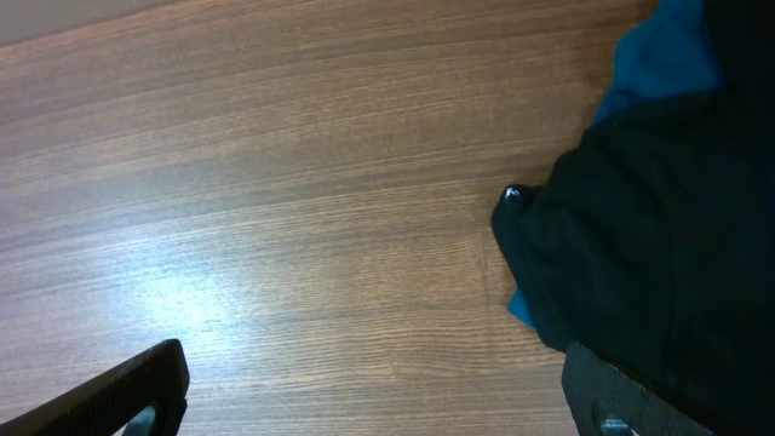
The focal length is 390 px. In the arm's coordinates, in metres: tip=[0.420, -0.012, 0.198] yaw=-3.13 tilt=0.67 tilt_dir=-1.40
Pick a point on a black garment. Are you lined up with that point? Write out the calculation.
Black garment: pixel (636, 241)
Spot straight below the gripper: (418, 325)
Offset right in the image ~ 0.149 m
Offset up in the image ~ 0.056 m
Image right, in the arm's axes = (cos(yaw), sin(yaw)) = (cos(-3.13), sin(-3.13)) = (-1.000, -0.012)
Image up, in the arm's axes = (-sin(yaw), cos(yaw)) = (0.012, -1.000)
Move = offset right * image right + offset up * image up = 0.149 * (-1.000, -0.012) + 0.056 * (0.012, -1.000) = (-0.148, -0.058) m
Target = tip + move = (0.420, -0.012) + (-0.148, -0.058) = (0.272, -0.070) m
Length of the move = sqrt((-0.148)**2 + (-0.058)**2) = 0.159 m
Lined up (within 0.02 m)? 0.159 >= 0.02, so no
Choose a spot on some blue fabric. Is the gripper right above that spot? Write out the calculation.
Blue fabric: pixel (666, 62)
Spot straight below the gripper: (418, 325)
Offset right in the image ~ 0.184 m
Offset up in the image ~ 0.186 m
Image right, in the arm's axes = (cos(yaw), sin(yaw)) = (cos(-3.13), sin(-3.13)) = (-1.000, -0.012)
Image up, in the arm's axes = (-sin(yaw), cos(yaw)) = (0.012, -1.000)
Move = offset right * image right + offset up * image up = 0.184 * (-1.000, -0.012) + 0.186 * (0.012, -1.000) = (-0.182, -0.188) m
Target = tip + move = (0.420, -0.012) + (-0.182, -0.188) = (0.238, -0.200) m
Length of the move = sqrt((-0.182)**2 + (-0.188)**2) = 0.262 m
Lined up (within 0.02 m)? 0.262 >= 0.02, so no
